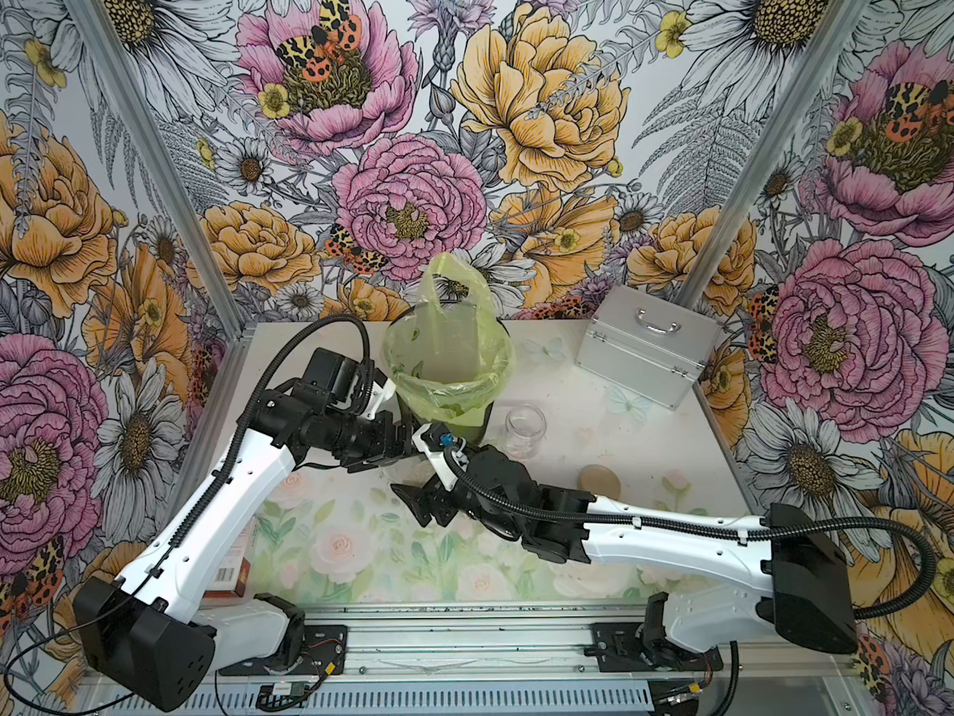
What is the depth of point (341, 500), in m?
0.922
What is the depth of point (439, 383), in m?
0.768
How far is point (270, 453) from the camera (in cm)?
48.7
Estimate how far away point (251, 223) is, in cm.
104.2
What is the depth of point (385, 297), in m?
1.213
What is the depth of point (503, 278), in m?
1.168
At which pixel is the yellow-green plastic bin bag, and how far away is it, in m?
(449, 354), 0.987 m
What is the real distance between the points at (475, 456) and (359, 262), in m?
0.702
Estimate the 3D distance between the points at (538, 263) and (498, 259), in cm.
10.0
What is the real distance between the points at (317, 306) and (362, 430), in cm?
68.9
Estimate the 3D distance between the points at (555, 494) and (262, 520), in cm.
59.4
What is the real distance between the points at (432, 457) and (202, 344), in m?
0.705
